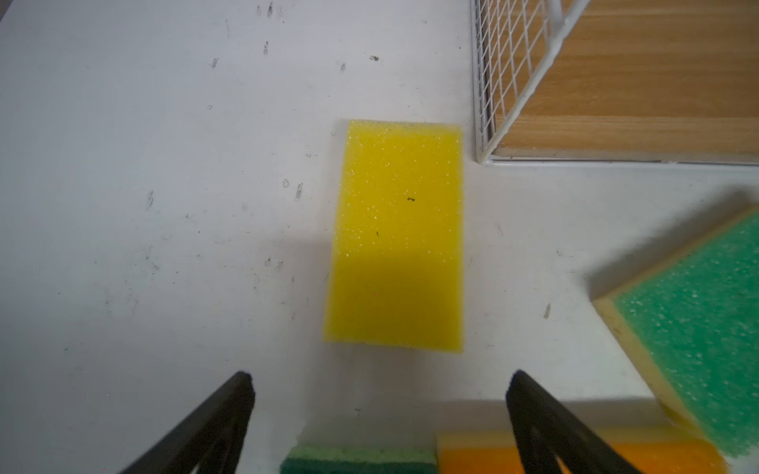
> Which direction should a lid resting on the light green foam sponge located at 681,318 be shifted in the image to cover the yellow foam sponge located at 396,279 instead, right or left?
[A] left
[B] right
A
> If a laser dot intended for the light green foam sponge located at 681,318 fell on the yellow foam sponge located at 396,279, would the dot be off to the right or left of where it should be?
[A] right
[B] left
B
